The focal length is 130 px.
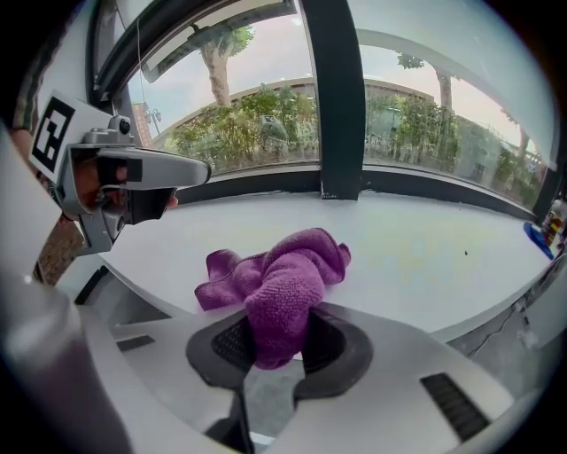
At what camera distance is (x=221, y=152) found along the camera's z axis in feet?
1.25

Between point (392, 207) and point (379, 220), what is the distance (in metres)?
0.06

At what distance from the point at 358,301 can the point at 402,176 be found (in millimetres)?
309

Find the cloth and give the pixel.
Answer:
(283, 278)

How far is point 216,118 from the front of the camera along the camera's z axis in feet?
1.04

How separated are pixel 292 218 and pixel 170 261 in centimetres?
25.3

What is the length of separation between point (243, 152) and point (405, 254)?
461mm

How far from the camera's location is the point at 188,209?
0.37 m

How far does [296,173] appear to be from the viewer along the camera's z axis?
0.29 m

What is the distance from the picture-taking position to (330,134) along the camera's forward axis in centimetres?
19.5

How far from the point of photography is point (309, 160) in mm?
347

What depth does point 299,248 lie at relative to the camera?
10.4cm

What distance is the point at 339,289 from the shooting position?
0.13 metres

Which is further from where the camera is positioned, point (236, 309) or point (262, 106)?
point (262, 106)

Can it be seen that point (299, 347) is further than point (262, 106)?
No

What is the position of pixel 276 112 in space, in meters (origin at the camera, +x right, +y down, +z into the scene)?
(-0.016, -0.314, 0.289)

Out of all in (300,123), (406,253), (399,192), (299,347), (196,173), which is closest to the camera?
(299,347)

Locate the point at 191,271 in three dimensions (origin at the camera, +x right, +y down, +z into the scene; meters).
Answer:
(-0.147, 0.068, 0.187)
